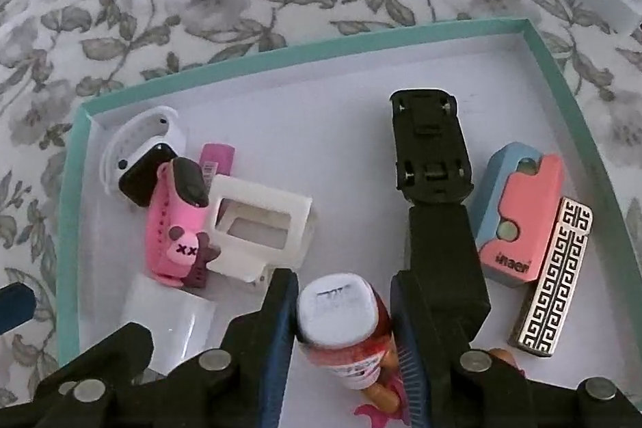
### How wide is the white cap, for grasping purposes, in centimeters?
Approx. 2.0 centimeters.

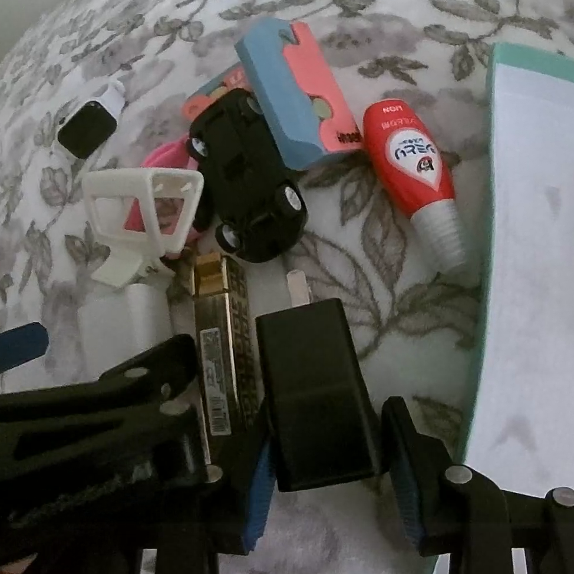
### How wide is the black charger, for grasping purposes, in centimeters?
Approx. 2.9 centimeters.

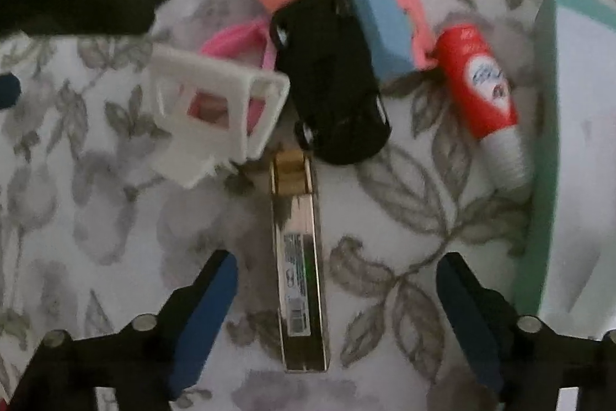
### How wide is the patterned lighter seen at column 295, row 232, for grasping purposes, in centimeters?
Approx. 1.5 centimeters.

